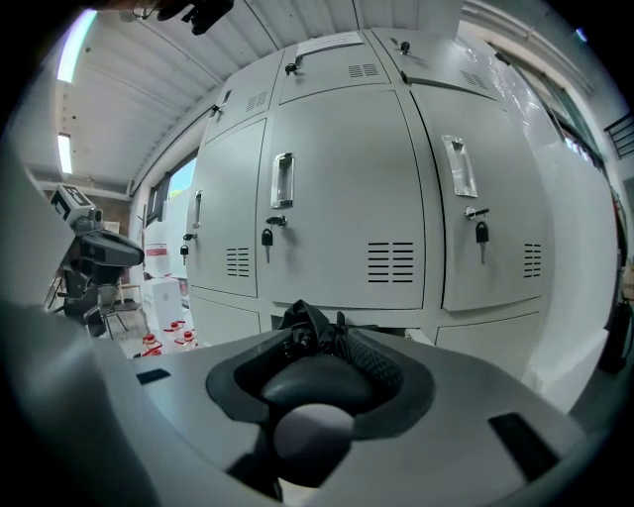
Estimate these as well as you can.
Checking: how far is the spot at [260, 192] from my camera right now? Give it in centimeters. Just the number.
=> 28.5
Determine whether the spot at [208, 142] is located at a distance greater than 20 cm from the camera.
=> yes
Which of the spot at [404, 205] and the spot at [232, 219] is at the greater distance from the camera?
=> spot at [232, 219]
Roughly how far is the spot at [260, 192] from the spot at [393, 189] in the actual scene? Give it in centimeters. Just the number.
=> 25.3
